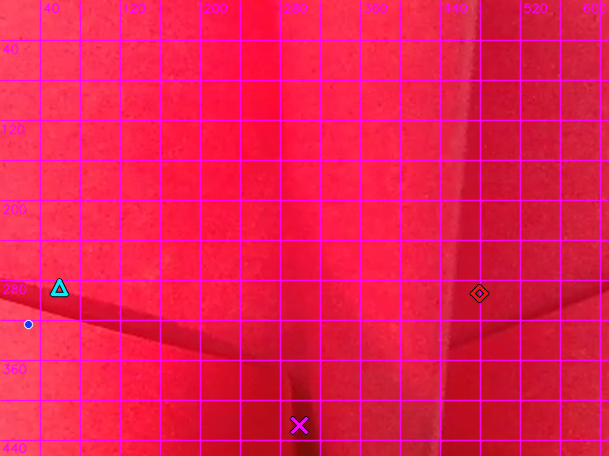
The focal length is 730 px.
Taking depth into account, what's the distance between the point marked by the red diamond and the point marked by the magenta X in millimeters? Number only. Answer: 28
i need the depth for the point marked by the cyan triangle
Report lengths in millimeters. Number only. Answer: 94
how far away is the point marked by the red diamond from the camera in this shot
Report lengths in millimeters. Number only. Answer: 88
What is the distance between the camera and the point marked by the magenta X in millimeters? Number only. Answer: 92
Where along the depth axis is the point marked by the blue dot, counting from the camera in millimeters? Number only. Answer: 94
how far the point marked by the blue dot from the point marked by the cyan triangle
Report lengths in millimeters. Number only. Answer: 6
